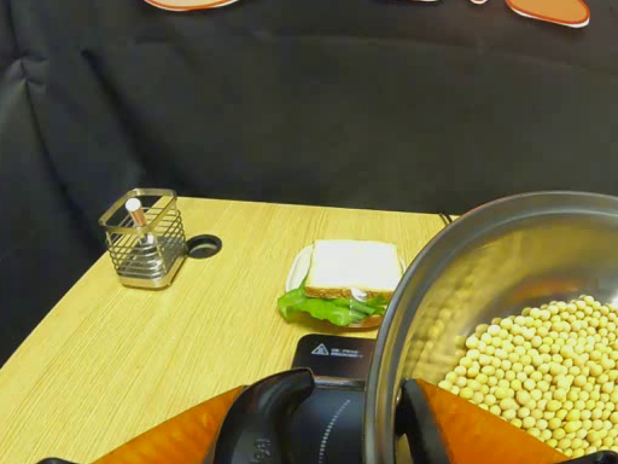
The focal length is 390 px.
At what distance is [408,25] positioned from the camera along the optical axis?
0.48 metres

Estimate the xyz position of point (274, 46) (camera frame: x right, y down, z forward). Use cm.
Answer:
(-5.5, -32.1, 52.8)

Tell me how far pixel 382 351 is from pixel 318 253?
0.34m

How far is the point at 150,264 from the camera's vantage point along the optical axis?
45.0 cm

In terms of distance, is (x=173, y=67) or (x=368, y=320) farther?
(x=173, y=67)

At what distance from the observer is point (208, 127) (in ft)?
2.12

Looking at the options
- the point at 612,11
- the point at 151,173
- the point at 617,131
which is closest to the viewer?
the point at 612,11

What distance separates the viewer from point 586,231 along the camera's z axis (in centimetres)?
19.3

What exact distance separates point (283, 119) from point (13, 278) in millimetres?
659

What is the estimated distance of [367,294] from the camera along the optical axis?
15.82 inches

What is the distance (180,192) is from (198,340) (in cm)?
46.4

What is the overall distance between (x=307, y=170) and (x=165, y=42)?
1.181 ft

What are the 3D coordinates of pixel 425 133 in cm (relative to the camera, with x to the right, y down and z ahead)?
(19.4, -18.5, 60.2)

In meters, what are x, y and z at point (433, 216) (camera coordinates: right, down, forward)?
(0.213, -0.028, 0.635)

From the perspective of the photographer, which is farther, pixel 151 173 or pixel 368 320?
pixel 151 173

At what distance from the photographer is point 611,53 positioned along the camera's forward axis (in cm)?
41.6

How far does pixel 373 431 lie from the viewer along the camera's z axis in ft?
0.32

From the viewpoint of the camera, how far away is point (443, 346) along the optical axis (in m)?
0.18

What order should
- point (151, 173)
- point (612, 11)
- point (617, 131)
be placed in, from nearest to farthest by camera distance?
point (612, 11)
point (617, 131)
point (151, 173)

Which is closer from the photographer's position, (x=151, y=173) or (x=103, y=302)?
(x=103, y=302)

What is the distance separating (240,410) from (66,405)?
0.31 metres

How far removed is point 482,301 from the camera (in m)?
0.20

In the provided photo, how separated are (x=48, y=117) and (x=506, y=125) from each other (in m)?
0.84
